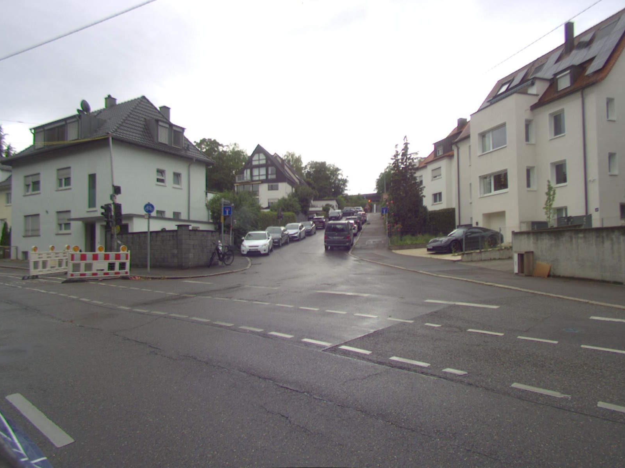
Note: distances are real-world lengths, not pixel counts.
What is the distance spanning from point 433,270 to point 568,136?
14443 millimetres

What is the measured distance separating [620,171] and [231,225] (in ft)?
74.4

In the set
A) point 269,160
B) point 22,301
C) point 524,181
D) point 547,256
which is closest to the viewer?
point 22,301

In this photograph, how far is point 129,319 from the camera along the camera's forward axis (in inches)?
991

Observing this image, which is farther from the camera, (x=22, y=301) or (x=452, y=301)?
(x=22, y=301)

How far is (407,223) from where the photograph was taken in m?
30.7

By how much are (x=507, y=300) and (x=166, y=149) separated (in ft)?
82.6

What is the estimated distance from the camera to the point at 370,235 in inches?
1550

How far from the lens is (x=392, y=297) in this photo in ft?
29.8

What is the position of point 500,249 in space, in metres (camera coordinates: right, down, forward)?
(8.79, 0.71, 18.11)

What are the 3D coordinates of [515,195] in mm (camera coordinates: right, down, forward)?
(12979, -2395, 24852)

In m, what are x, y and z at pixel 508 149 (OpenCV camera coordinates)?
(12.83, -5.38, 25.36)

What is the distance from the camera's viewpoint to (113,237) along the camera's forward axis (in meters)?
20.6

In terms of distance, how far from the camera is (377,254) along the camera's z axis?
80.9 ft

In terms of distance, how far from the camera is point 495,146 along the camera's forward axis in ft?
95.3

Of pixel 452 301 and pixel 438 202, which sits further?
pixel 438 202

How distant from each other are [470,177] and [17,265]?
32.7m

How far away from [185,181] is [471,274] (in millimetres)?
22664

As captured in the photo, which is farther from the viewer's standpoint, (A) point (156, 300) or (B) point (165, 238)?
(B) point (165, 238)

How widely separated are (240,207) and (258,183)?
42.3 meters

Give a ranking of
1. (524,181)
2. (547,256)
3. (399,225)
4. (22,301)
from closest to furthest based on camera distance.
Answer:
(22,301) → (547,256) → (524,181) → (399,225)

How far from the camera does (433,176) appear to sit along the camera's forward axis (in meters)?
46.2

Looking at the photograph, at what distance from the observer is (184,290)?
11.8 meters
